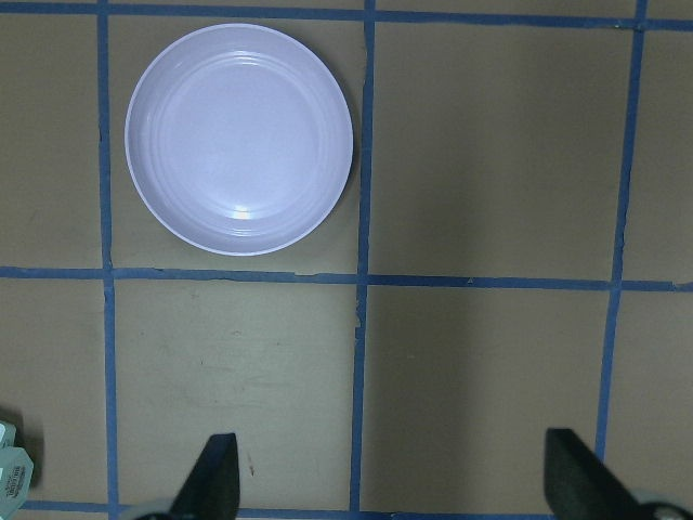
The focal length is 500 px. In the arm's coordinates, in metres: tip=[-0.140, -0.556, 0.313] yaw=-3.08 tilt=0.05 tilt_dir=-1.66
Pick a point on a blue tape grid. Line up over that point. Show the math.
Blue tape grid: at (366, 281)
Going straight down, the gripper lands at: (362, 301)
Error right in the picture ≈ 0.004 m
Error up in the picture ≈ 0.019 m
Picture right, in the arm's axes = (cos(yaw), sin(yaw)) = (cos(-3.08), sin(-3.08)) = (-0.998, -0.062)
Picture up, in the arm's axes = (-sin(yaw), cos(yaw)) = (0.062, -0.998)
Move = error right · picture right + error up · picture up = 0.004 · (-0.998, -0.062) + 0.019 · (0.062, -0.998) = (-0.003, -0.019) m
Target = tip + move = (-0.140, -0.556) + (-0.003, -0.019) = (-0.143, -0.575) m
Distance to move = √((-0.003)² + (-0.019)²) = 0.019 m
Lined up before the move (within 0.02 m)? 0.019 < 0.02, so yes
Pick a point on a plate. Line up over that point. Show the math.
Plate: at (239, 135)
Going straight down, the gripper lands at: (362, 301)
Error right in the picture ≈ -0.111 m
Error up in the picture ≈ 0.157 m
Picture right, in the arm's axes = (cos(yaw), sin(yaw)) = (cos(-3.08), sin(-3.08)) = (-0.998, -0.062)
Picture up, in the arm's axes = (-sin(yaw), cos(yaw)) = (0.062, -0.998)
Move = error right · picture right + error up · picture up = -0.111 · (-0.998, -0.062) + 0.157 · (0.062, -0.998) = (0.121, -0.150) m
Target = tip + move = (-0.140, -0.556) + (0.121, -0.150) = (-0.019, -0.706) m
Distance to move = √(0.121² + (-0.150)²) = 0.193 m
Lined up before the move (within 0.02 m)? 0.193 ≥ 0.02, so no
